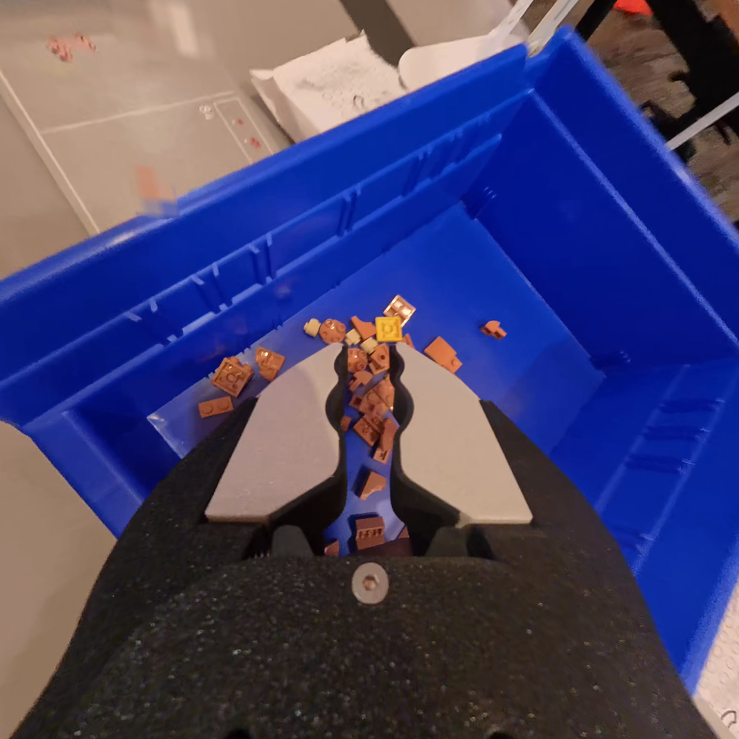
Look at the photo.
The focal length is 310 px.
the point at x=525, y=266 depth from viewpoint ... 0.238 metres
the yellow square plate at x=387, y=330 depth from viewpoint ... 0.201 metres
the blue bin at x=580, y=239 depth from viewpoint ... 0.201 metres
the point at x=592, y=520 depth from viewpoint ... 0.063 metres
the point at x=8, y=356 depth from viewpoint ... 0.081 metres
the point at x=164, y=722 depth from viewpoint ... 0.037 metres
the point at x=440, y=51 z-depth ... 0.272 metres
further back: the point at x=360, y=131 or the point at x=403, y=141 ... the point at x=403, y=141
